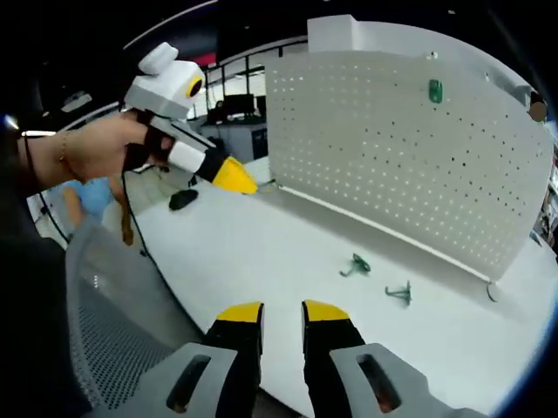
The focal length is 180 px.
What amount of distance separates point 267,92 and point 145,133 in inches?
15.08

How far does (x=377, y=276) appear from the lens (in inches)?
10.91

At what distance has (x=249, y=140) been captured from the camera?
2179 millimetres

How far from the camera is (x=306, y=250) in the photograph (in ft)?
1.108

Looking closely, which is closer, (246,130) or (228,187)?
(228,187)

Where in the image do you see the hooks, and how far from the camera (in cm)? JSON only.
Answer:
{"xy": [356, 265], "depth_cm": 30.1}

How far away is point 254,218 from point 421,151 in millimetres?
379

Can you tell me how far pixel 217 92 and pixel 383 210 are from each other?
5695 millimetres

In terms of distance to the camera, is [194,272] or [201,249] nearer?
[194,272]

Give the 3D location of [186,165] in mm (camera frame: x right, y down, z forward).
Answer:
(-86, -46, 146)

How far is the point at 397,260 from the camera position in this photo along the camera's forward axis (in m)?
0.299

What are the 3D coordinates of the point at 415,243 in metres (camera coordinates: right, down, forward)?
(0.294, 0.061, 0.328)

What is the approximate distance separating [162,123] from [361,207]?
1.306 feet

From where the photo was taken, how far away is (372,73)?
23.1 centimetres

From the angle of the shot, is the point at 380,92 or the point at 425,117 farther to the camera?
the point at 380,92

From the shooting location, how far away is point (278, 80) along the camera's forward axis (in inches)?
14.38

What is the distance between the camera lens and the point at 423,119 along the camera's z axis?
217 millimetres

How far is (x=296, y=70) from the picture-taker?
0.321 meters
